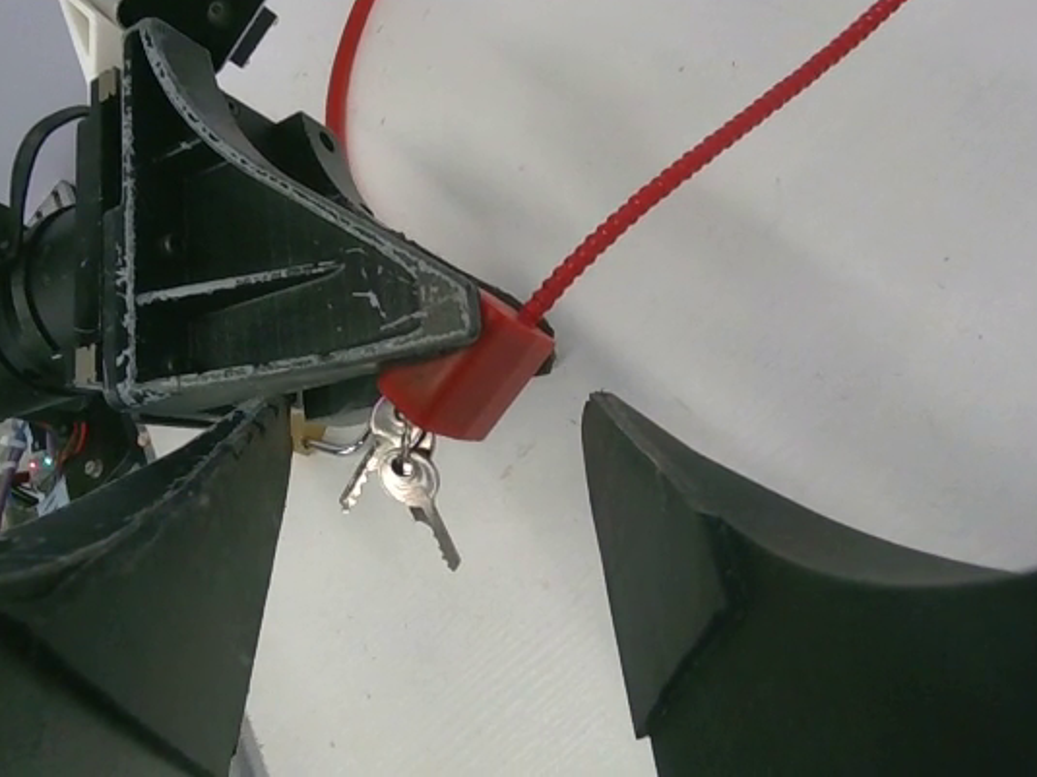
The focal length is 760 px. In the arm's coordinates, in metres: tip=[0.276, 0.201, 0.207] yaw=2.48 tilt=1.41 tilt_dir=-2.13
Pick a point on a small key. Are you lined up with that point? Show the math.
Small key: pixel (409, 477)
Going straight down, the gripper lands at: (717, 561)
Error right in the picture ~ -0.021 m
Error up in the picture ~ -0.005 m, ignoring height (the point only appears above the landing spot because of the viewpoint)
Picture right, in the arm's axes = (cos(yaw), sin(yaw)) = (cos(2.48), sin(2.48)) = (-0.789, 0.614)
Picture up, in the arm's axes = (-sin(yaw), cos(yaw)) = (-0.614, -0.789)
Move = error right * picture right + error up * picture up = -0.021 * (-0.789, 0.614) + (-0.005) * (-0.614, -0.789) = (0.020, -0.009) m
New position = tip + move = (0.276, 0.201) + (0.020, -0.009) = (0.296, 0.192) m
Distance to move = sqrt(0.020**2 + (-0.009)**2) = 0.022 m
Lined up (within 0.02 m)? 0.022 >= 0.02, so no
